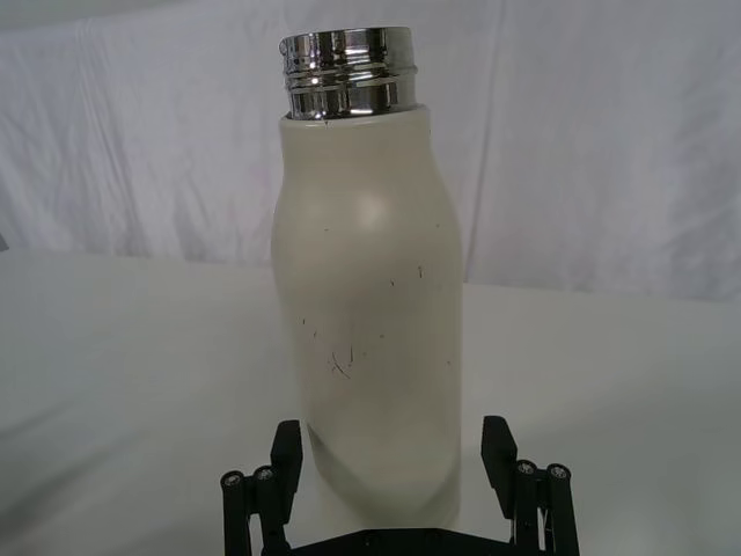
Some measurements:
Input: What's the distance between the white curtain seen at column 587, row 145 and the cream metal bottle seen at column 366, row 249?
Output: 41.6 centimetres
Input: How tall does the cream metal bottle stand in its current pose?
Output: 22.7 centimetres
